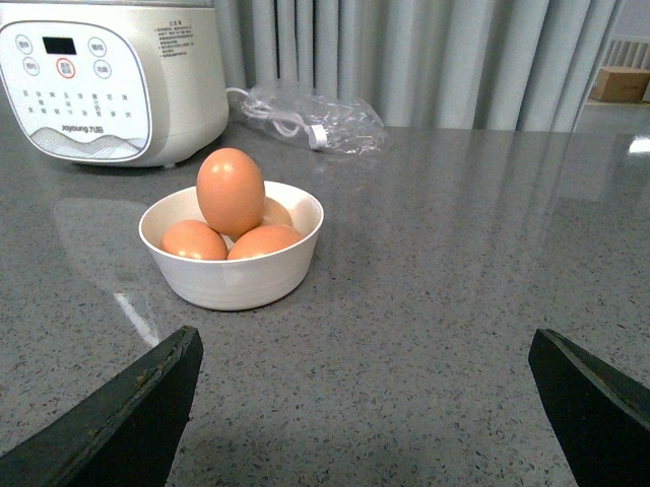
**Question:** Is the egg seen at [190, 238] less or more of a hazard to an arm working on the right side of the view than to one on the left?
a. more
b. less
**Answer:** b

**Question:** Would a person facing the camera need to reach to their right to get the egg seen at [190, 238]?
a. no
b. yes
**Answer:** b

